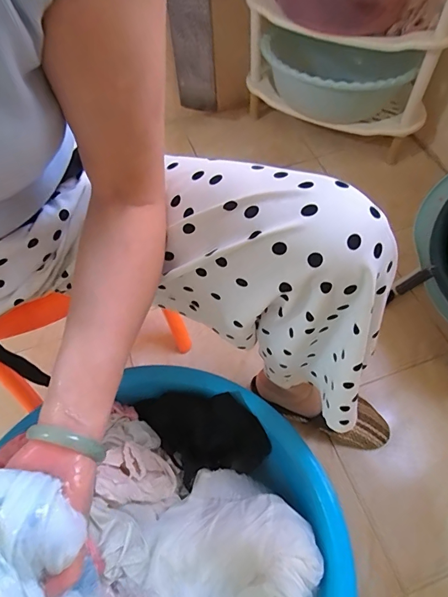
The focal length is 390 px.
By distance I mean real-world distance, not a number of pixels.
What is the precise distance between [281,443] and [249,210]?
346mm

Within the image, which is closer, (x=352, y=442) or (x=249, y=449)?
(x=249, y=449)

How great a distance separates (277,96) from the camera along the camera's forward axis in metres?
1.023

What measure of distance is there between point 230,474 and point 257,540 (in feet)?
0.363

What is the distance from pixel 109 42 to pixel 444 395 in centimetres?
75.3

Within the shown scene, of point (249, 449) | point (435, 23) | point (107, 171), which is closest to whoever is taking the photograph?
point (107, 171)

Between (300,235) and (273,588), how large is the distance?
397mm

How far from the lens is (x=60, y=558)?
0.278 meters

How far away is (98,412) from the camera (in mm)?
327

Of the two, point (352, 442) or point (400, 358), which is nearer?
point (352, 442)

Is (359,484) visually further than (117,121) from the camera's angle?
Yes

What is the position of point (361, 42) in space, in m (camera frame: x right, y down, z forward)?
(0.295, -0.549, 0.833)

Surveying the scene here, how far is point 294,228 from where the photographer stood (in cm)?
30.3

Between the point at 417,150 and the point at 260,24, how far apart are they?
0.497 metres

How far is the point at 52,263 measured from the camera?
42.1 centimetres

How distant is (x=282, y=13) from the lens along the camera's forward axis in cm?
86.4

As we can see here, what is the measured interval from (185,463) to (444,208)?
609 millimetres

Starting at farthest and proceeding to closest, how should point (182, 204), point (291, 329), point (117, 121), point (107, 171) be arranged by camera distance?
point (291, 329) → point (182, 204) → point (107, 171) → point (117, 121)

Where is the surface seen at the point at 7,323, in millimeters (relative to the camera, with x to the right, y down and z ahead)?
(-294, 33, 529)

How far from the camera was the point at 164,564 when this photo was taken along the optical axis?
0.500 metres

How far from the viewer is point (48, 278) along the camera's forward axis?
431 millimetres

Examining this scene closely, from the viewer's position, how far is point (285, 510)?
492mm

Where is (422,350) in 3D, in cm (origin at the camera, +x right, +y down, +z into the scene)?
(38.8, 10.1, 76.1)
